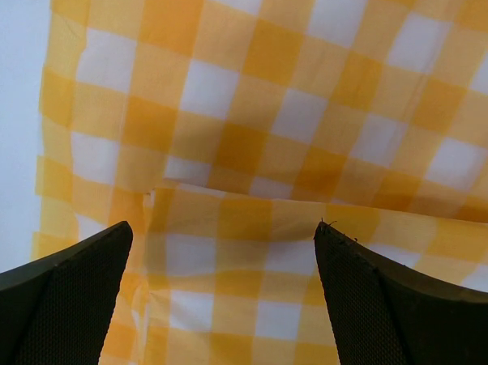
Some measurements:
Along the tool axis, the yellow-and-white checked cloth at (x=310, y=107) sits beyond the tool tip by 6.2 centimeters.
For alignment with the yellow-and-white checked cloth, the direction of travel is right.
